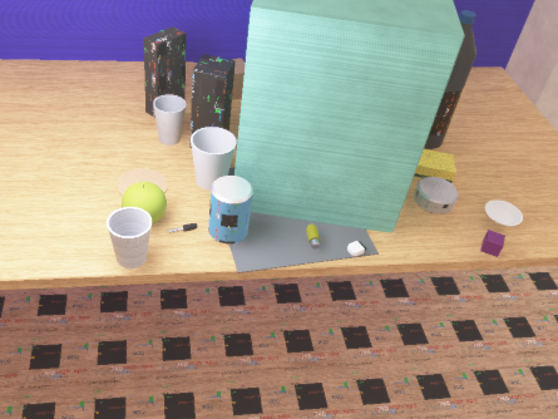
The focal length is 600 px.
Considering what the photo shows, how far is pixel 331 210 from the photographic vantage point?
1.149 meters

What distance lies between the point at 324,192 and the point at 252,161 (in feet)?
0.486

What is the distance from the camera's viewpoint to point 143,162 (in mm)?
1242

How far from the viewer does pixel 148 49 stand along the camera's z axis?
1255mm

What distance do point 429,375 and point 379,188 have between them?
0.910 meters

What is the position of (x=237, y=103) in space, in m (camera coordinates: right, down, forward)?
(-0.101, -0.258, 1.449)

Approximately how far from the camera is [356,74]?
0.952 m

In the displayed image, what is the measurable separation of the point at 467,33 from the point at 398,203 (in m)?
0.400

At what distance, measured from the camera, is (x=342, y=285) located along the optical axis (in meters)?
2.011

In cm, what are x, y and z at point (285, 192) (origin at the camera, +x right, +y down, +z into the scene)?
(1.2, -3.2, 112.8)

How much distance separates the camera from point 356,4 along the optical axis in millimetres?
942

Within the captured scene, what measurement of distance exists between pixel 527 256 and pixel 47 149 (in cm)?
99.1

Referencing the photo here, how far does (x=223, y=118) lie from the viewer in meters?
1.238

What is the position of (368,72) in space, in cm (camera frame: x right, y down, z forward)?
(14.0, -21.6, 94.8)

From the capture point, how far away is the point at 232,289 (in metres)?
1.937

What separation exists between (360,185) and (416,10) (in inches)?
12.41

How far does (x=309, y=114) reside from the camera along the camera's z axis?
1.009m
